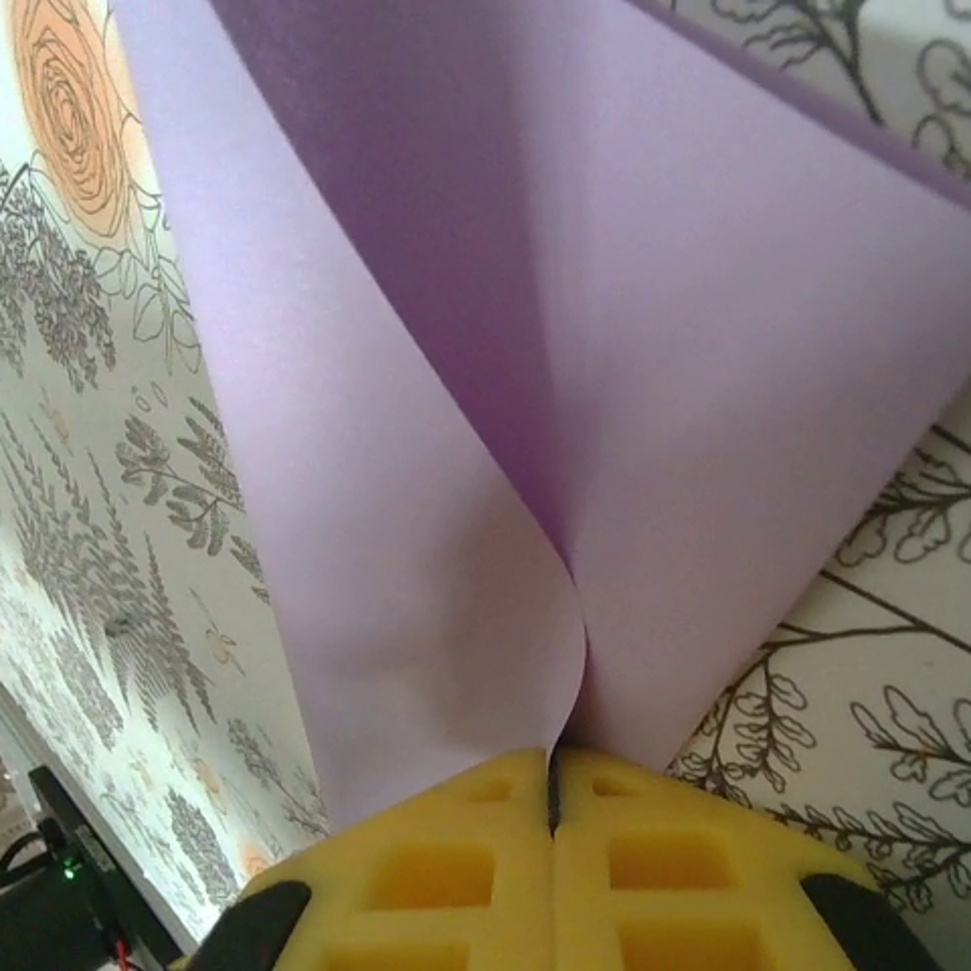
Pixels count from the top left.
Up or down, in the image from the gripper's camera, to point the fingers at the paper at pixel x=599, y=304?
up
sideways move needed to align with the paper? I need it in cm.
0.3 right
